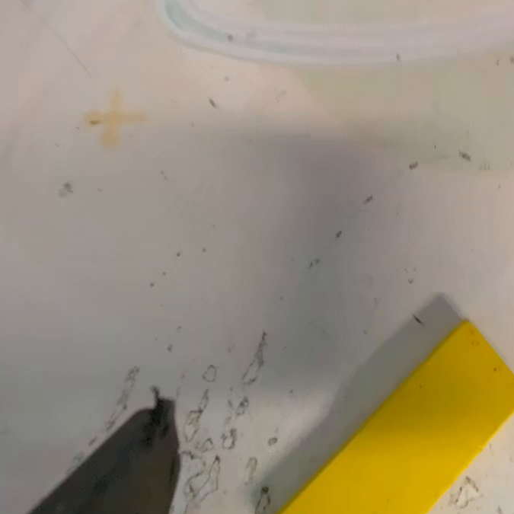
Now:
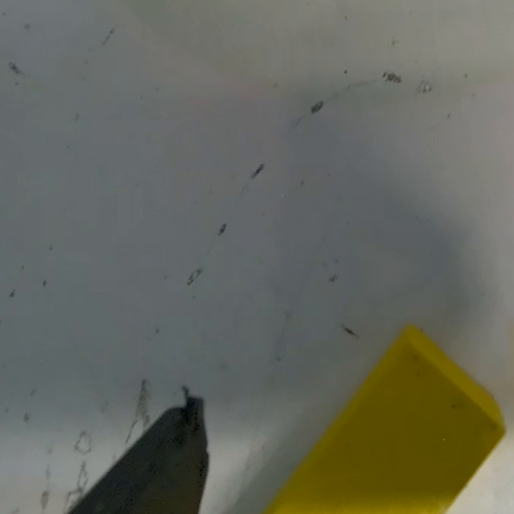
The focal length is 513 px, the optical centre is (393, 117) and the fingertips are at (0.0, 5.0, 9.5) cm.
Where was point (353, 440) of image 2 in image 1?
[417, 390]
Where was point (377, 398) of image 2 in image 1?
[438, 362]
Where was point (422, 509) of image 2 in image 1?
[462, 448]
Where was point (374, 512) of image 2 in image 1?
[430, 449]
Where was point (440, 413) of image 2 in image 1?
[481, 379]
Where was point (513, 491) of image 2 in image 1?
out of view
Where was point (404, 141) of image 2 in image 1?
[468, 198]
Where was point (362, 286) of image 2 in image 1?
[430, 290]
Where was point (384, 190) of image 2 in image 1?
[452, 228]
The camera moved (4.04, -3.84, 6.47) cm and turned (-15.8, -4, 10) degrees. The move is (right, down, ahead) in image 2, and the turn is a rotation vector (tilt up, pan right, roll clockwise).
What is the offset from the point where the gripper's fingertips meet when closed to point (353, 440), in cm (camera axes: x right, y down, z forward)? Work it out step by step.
Same point in image 1: (417, 390)
Lens distortion: small
Without the rotation = (417, 390) rotated by (15.8, 4, -10) degrees = (480, 220)
Shift in y = 220 - 440 = -220 px
Pixels from centre = 220 - 117 = 103 px
Depth = (focal length * move down - pixels from centre * move ahead) / shift = (513 * (-3.84) - 103 * 6.47) / (-220) = (-1969.92 - 666.41) / (-220) = -2636.33 / (-220) = 12.0 cm
Right of the camera: about -0.9 cm
Down from the camera: about 7.0 cm
From the fingertips = (right, down, depth) - fingertips = (-0.9, 7.0, 12.0) - (0.0, 5.0, 9.5) = (-0.9, 2.0, 2.5) cm
Would the fingertips close on that exact spot? no
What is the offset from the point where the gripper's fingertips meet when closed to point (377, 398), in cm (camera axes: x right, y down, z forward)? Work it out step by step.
Same point in image 1: (438, 362)
Lens distortion: small
Without the rotation = (438, 362) rotated by (15.8, 4, -10) degrees = (496, 194)
Shift in y = 194 - 398 = -204 px
Pixels from centre = 194 - 117 = 77 px
Depth = (focal length * move down - pixels from centre * move ahead) / shift = (513 * (-3.84) - 77 * 6.47) / (-204) = (-1969.92 - 498.19) / (-204) = -2468.11 / (-204) = 12.1 cm
Right of the camera: about -0.4 cm
Down from the camera: about 6.2 cm
From the fingertips = (right, down, depth) - fingertips = (-0.4, 6.2, 12.1) - (0.0, 5.0, 9.5) = (-0.4, 1.2, 2.6) cm
Would the fingertips close on that exact spot? no
